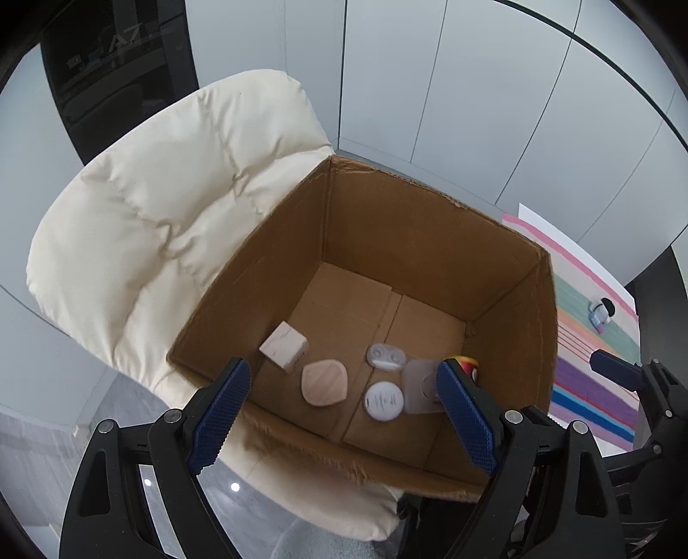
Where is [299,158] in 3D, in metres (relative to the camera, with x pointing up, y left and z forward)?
(0.222, 0.072, 0.403)

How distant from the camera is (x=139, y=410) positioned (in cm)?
65.7

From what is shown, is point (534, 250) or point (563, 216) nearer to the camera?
point (534, 250)

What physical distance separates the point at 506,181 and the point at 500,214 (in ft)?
0.633

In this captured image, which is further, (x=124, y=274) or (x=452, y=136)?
(x=452, y=136)

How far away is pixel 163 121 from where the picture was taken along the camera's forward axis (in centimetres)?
23.7

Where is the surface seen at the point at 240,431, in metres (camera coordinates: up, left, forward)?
(-0.150, 0.108, 0.237)

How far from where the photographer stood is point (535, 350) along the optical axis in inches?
8.61

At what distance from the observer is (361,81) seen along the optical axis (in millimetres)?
951

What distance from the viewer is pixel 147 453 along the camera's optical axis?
2.03 inches

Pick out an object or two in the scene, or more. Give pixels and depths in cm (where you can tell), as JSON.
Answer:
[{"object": "striped cloth", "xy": [594, 379]}, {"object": "black cap", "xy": [608, 307]}, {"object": "round white tin", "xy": [384, 402], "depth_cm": 33.9}, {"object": "open cardboard box", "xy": [430, 224], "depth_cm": 30.5}, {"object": "cream padded chair", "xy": [164, 224], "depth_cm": 28.7}, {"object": "small white carton", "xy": [284, 345], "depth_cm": 33.2}]

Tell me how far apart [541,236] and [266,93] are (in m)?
0.649

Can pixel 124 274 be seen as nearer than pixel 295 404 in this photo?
Yes

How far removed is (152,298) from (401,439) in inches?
15.19

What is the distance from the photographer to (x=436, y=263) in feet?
1.155

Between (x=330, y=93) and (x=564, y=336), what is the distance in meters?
1.293

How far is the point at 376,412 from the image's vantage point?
1.087 ft

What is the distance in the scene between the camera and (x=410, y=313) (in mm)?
428
